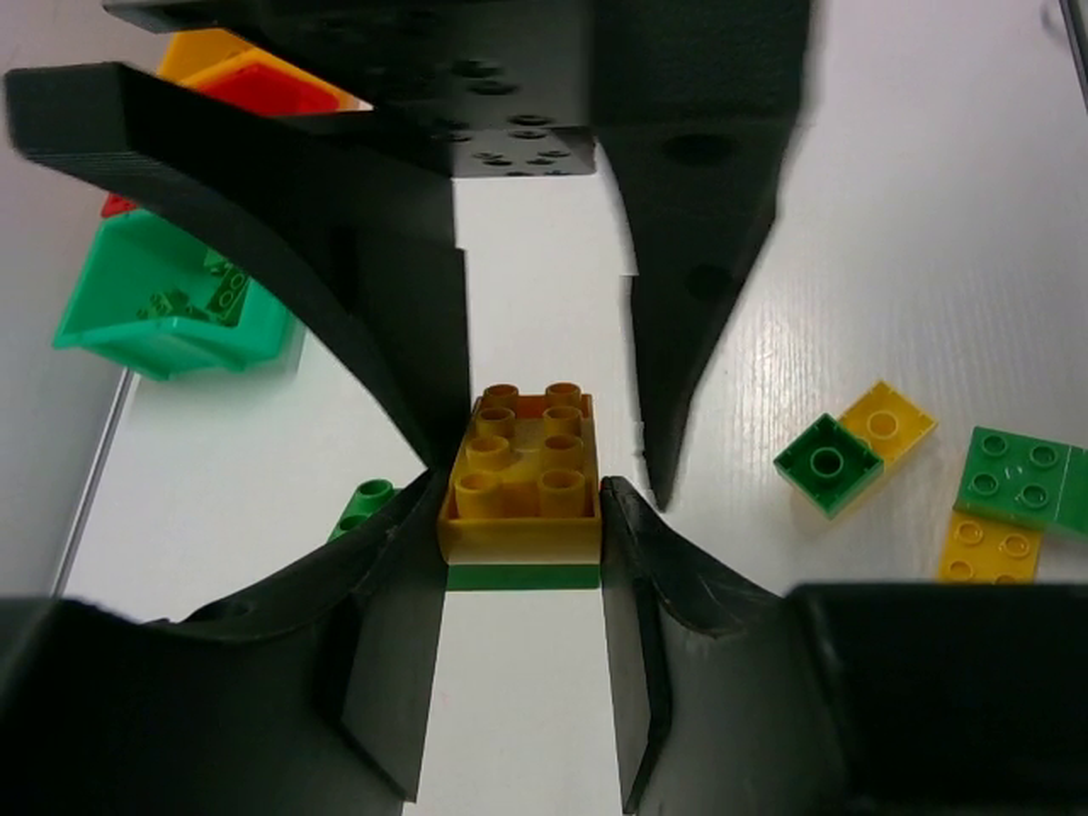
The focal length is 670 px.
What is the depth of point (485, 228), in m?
0.46
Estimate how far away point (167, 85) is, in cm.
8.7
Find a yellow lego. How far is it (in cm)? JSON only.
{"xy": [988, 551], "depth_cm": 26.0}
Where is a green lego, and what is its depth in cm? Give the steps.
Position in the image: (825, 463)
Opposite edges: (800, 435), (858, 493)
Apparent span = √((858 - 800)² + (493 - 435)²) = 82 px
Physical span ≈ 3.4 cm
Distance = focal length × physical span / apparent span = 670 × 3.4 / 82 = 27.8 cm
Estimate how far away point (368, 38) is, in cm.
8.3
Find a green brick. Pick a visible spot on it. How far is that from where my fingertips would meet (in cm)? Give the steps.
Where the fingertips would meet: at (522, 490), depth ≈ 14.9 cm
Green brick: at (1014, 475), depth ≈ 25.1 cm
Ahead = object depth - fingertip depth = 25.1 - 14.9 = 10.2 cm
Right of the fingertips ≈ 18.4 cm
Down from the fingertips ≈ 0.6 cm
Distance = √(ahead² + right² + down²) = √(10.2² + 18.4² + 0.6²) = 21.0 cm
